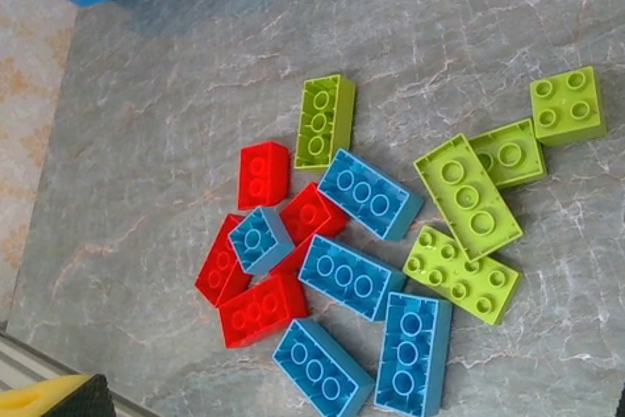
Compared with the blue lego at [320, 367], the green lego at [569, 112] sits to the right in the photo.
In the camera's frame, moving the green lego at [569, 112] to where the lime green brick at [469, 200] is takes 0.046 meters to the left, 0.044 meters down and 0.023 meters forward.
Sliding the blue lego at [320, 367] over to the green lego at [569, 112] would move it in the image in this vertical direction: up.
